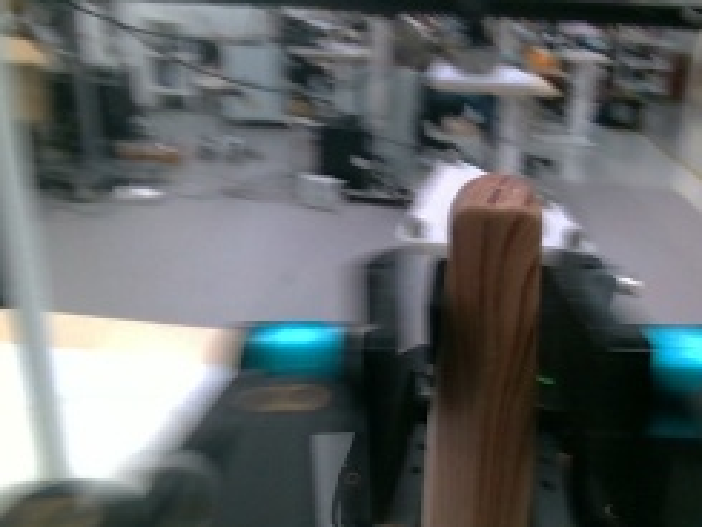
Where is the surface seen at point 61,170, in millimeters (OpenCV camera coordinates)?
(-1409, -458, 3224)

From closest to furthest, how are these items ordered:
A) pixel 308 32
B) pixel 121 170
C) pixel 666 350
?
pixel 666 350 → pixel 121 170 → pixel 308 32

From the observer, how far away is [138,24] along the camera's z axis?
449.4 cm

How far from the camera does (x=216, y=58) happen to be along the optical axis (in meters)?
4.539

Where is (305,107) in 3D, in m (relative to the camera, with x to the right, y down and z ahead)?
(-0.342, -1.218, 4.934)

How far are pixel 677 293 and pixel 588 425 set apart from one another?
2580 mm

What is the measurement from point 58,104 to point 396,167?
5.747 feet

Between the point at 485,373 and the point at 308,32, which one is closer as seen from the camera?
the point at 485,373

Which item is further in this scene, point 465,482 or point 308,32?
point 308,32

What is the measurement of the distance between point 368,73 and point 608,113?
2548mm

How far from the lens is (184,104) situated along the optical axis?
184.32 inches

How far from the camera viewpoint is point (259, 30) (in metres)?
4.690

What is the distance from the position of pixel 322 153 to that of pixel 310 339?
10.453 ft

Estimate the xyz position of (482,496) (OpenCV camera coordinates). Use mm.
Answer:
(19, 34, 89)

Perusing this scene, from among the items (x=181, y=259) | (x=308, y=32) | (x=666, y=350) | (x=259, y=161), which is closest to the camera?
(x=666, y=350)

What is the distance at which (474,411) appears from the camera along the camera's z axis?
88 mm

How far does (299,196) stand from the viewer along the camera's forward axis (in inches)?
127.91

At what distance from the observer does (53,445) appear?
44.2 centimetres

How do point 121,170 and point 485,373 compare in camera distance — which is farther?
point 121,170

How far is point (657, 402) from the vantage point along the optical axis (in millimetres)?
72

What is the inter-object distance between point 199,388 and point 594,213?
10.094 feet

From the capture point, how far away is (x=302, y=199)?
322.3 centimetres

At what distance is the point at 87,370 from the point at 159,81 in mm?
4422
